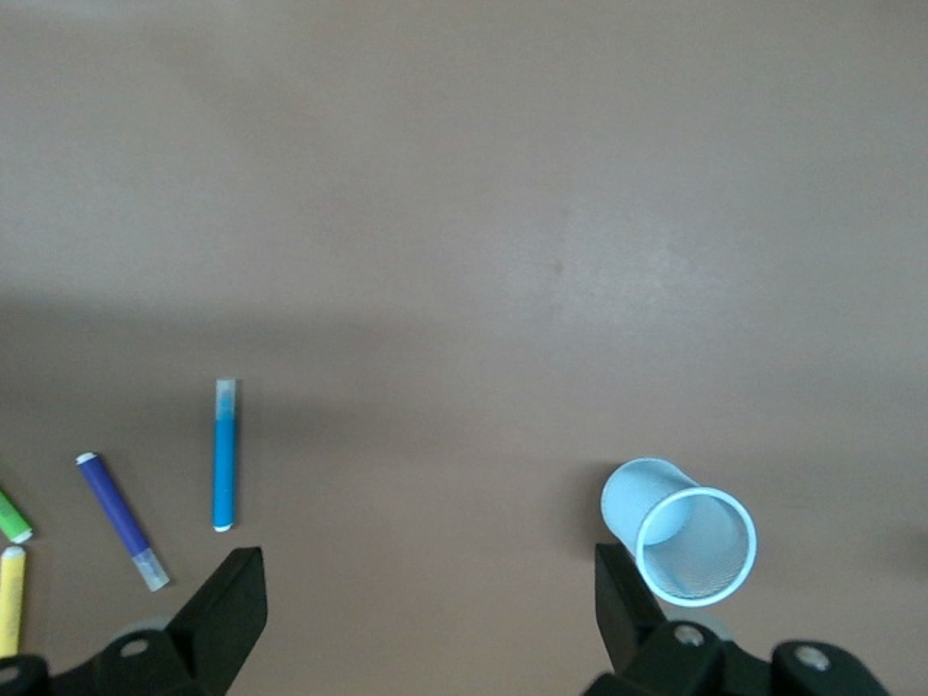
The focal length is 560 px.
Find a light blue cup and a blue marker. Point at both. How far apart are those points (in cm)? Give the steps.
Light blue cup: pixel (688, 532), depth ≈ 48.8 cm
Blue marker: pixel (224, 456), depth ≈ 47.4 cm
Offset across the image ≈ 40.5 cm
Depth offset = 48.8 - 47.4 = 1.4 cm
Straight-line distance = √(offset across the image² + depth offset²) = √(40.5² + 1.4²) = 40.5 cm
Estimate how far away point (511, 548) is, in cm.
50.1
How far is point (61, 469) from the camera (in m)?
0.482
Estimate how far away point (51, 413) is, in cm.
47.8
